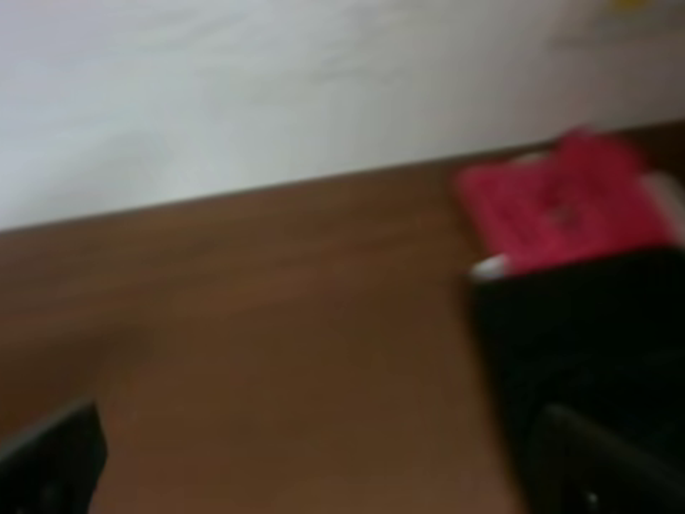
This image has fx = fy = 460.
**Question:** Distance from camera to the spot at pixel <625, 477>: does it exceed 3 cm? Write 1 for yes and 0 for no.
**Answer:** 1

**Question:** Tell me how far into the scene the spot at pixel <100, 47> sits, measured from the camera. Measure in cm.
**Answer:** About 36.8 cm.

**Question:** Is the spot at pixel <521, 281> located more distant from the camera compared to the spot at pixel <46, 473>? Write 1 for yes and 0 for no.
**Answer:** 1

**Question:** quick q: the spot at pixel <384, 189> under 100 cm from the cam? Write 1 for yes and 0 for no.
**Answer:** 1

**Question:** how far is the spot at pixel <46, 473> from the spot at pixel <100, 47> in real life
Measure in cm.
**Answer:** About 39.2 cm.

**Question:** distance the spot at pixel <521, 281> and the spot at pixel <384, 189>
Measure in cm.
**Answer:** About 17.9 cm.

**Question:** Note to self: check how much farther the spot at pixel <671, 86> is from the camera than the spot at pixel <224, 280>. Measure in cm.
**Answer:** About 8.3 cm.

